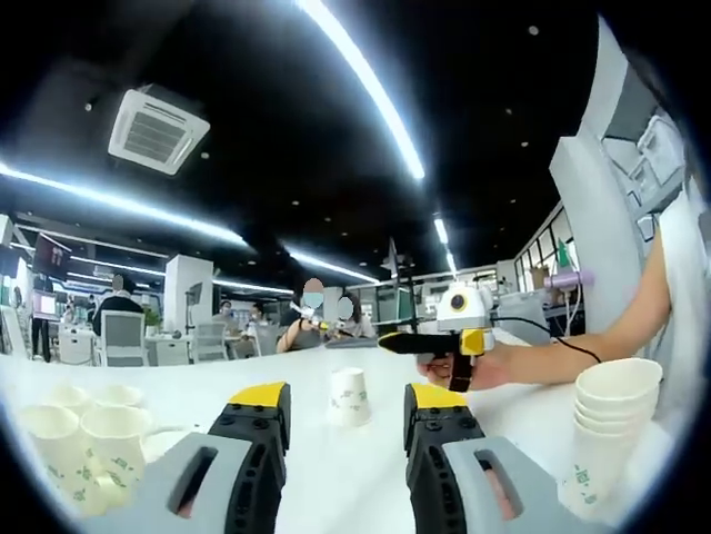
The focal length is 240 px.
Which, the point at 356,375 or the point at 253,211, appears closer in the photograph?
the point at 356,375

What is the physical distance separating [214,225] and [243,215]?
623mm

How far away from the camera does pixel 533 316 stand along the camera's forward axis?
1.561 m

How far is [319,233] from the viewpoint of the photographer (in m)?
4.105

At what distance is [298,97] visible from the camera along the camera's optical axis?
158.1cm

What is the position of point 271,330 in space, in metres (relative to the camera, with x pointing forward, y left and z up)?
(1.660, 0.607, -0.393)

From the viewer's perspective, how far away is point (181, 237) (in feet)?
11.511

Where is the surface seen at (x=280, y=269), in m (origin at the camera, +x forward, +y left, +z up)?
(5.306, 1.682, 0.195)

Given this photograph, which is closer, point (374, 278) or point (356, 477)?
point (356, 477)

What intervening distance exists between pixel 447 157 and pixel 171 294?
5349 millimetres

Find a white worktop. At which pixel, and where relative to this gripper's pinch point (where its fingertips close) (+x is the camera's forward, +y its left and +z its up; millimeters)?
[333, 467], offset (68, 18, -153)

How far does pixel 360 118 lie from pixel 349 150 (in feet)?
1.537

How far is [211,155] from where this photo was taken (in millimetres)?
2008

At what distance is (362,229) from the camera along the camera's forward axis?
412.6cm

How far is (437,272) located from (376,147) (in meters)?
3.849

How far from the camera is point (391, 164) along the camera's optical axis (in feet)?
8.461

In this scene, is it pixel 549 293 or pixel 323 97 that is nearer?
pixel 323 97

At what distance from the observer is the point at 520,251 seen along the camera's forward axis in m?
5.062
